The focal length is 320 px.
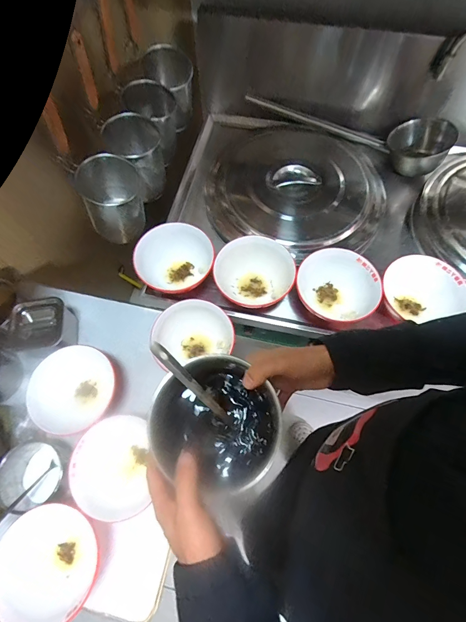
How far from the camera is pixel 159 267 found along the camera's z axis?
0.751 m

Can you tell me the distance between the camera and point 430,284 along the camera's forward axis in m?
0.671

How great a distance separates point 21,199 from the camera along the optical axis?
0.811 metres

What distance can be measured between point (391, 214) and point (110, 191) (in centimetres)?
69.6

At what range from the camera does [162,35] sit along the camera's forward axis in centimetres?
85.7

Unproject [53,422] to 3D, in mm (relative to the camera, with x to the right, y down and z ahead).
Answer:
(-350, 218, 617)

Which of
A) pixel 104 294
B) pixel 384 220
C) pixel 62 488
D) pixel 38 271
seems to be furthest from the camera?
pixel 104 294

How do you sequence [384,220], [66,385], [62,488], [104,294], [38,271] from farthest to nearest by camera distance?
[104,294], [38,271], [384,220], [66,385], [62,488]

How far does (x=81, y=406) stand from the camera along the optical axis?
658mm

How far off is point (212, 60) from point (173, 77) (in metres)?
0.135

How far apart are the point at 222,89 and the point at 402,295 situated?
2.496ft

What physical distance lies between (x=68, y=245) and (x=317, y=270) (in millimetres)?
707

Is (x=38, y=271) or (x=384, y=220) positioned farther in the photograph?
(x=38, y=271)

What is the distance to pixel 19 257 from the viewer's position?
0.853 m

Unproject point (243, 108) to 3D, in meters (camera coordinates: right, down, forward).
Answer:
(0.031, -0.583, 0.910)

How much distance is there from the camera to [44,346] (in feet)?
2.236

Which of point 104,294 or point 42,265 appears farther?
point 104,294

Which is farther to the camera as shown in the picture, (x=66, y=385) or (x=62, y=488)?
(x=66, y=385)

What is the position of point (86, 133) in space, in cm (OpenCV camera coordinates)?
(-40.8, -49.4, 87.9)

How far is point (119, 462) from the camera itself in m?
0.615

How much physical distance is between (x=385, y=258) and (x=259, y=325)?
34.7 cm

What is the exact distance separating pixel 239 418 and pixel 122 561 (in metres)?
0.456

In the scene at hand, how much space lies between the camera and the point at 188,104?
848 mm
